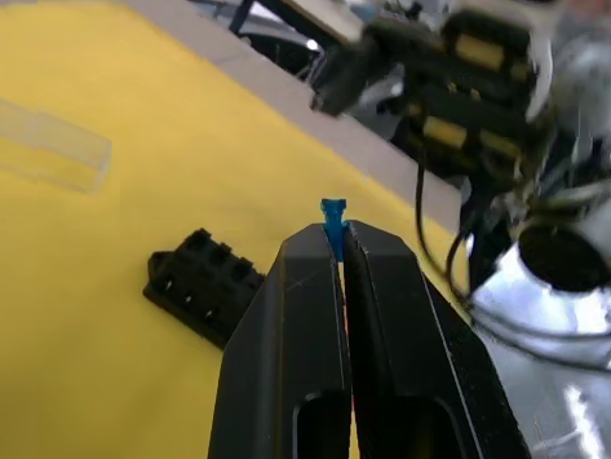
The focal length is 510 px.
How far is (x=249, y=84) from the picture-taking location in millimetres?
634

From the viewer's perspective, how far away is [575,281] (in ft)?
1.211

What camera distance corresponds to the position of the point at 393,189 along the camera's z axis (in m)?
0.609

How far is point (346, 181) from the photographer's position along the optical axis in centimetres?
53.8

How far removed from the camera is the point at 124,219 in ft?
1.003

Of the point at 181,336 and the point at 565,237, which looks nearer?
the point at 181,336

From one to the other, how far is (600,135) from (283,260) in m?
0.310

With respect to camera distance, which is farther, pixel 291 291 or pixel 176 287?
pixel 176 287

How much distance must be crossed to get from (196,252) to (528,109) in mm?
180

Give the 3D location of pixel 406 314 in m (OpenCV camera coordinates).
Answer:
(0.013, 0.011, 0.069)

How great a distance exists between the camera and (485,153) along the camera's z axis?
0.218 meters

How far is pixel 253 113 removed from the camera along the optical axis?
542 millimetres

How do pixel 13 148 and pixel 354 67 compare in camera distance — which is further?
pixel 13 148

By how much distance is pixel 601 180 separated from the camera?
336 millimetres

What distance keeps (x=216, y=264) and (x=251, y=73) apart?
17.84 inches

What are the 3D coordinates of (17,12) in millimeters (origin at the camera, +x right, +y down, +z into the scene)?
(-264, -198, 434)

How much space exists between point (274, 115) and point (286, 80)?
173mm
